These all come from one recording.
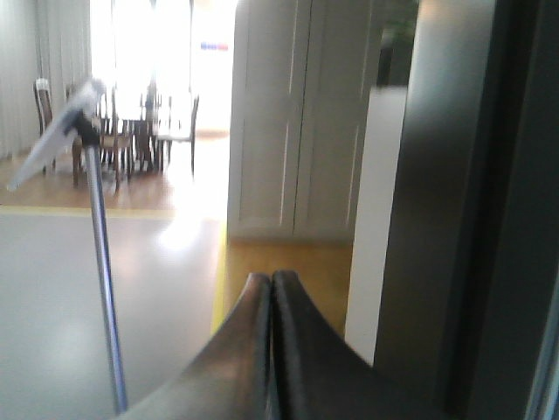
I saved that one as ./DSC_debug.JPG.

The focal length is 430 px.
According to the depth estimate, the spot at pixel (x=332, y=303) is 6.5 ft from the camera.
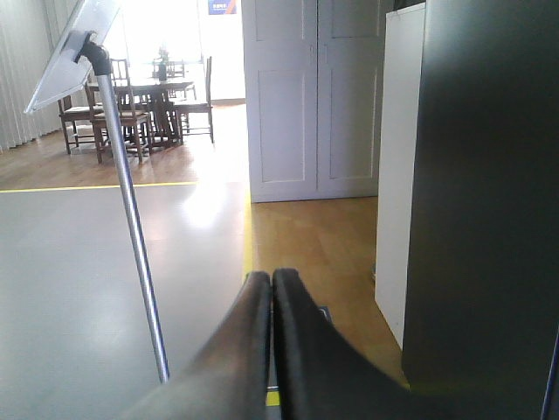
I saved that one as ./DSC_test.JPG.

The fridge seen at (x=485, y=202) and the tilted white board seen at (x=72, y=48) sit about 2.4 ft from each other.
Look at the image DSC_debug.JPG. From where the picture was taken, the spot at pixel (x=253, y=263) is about 7.6 ft away.
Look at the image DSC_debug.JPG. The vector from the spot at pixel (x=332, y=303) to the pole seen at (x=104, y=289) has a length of 4.3 ft.
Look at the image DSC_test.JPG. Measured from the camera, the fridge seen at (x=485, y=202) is 2.6 ft away.
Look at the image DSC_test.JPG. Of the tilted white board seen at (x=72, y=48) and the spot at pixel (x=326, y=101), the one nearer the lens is the tilted white board seen at (x=72, y=48).
